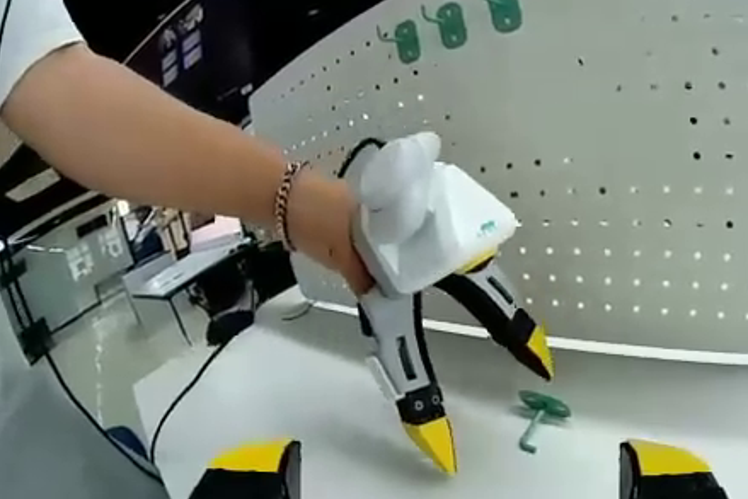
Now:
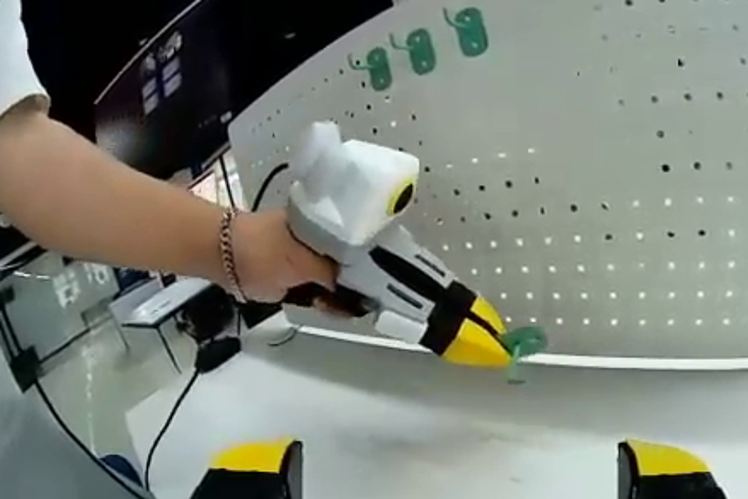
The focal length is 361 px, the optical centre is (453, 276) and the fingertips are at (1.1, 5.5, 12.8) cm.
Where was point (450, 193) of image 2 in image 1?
[476, 169]
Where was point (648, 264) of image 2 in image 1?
[674, 253]
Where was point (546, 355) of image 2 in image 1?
[561, 339]
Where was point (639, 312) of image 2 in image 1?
[662, 301]
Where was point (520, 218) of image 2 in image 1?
[549, 199]
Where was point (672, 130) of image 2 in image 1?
[704, 118]
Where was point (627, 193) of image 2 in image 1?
[658, 179]
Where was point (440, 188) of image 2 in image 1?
[466, 164]
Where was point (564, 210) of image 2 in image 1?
[594, 193]
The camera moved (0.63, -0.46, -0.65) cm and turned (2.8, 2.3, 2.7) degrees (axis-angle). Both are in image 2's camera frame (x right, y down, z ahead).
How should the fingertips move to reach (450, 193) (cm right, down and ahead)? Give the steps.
Match in image 1: (476, 169)
Lens distortion: small
Without the rotation = (476, 169) rotated by (-2.8, -2.3, -2.7) degrees = (457, 187)
Shift in x = 457 - 450 = 7 px, too small to triangulate
Estimated depth ≈ 32.6 cm
Right of the camera = (x - centre x) · depth / focal length = (450 - 453) · 32.6 / 361 = -0.3 cm
Down from the camera = (y - centre y) · depth / focal length = (193 - 276) · 32.6 / 361 = -7.5 cm
Offset = (right, down, depth) - fingertips = (-0.3, -7.5, 32.6) - (1.1, 5.5, 12.8) = (-1.4, -13.0, 19.8) cm
Is that point where the fingertips would close? no
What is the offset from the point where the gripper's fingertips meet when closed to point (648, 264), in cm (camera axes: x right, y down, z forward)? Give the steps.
Match in image 1: (674, 253)
Lens distortion: too large to triangulate
Estimated depth ≈ 26.1 cm
Right of the camera ≈ 15.7 cm
Down from the camera ≈ -0.9 cm
Offset = (right, down, depth) - fingertips = (15.7, -0.9, 26.1) - (1.1, 5.5, 12.8) = (14.6, -6.4, 13.3) cm
Is that point where the fingertips would close? no
